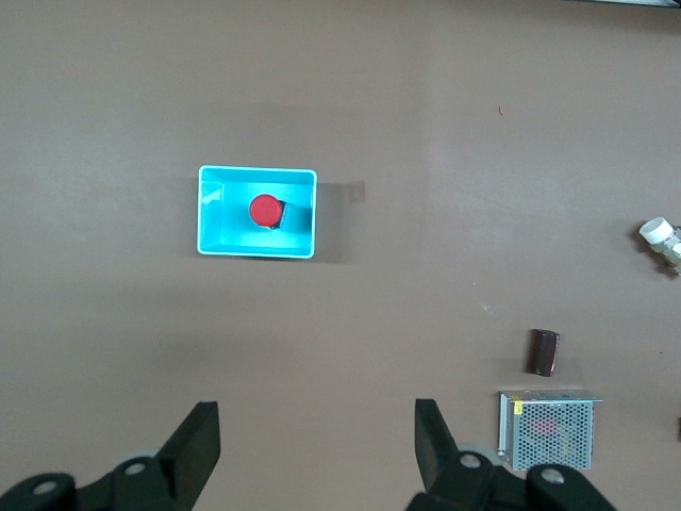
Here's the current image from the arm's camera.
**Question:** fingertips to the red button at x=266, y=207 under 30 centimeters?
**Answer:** no

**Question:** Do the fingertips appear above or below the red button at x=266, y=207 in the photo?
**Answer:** below

